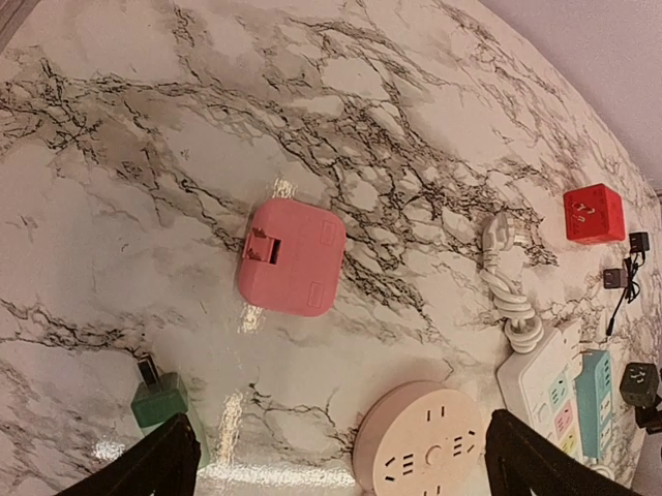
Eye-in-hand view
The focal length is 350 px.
From the jaws, how far left or right is the green plug?
A. 84 mm to the left
B. 84 mm to the right
A
How far is the pink adapter displaced sideways from the gripper fingers?
A. 26 mm to the left
B. 26 mm to the right
A
how much further does the gripper need to advance to be level with the pink adapter
A. 262 mm
B. 557 mm
C. 58 mm
D. 123 mm
D
How far away along the pointing direction is the green plug from the gripper fingertips?
A. 395 mm
B. 37 mm
C. 180 mm
D. 82 mm
B
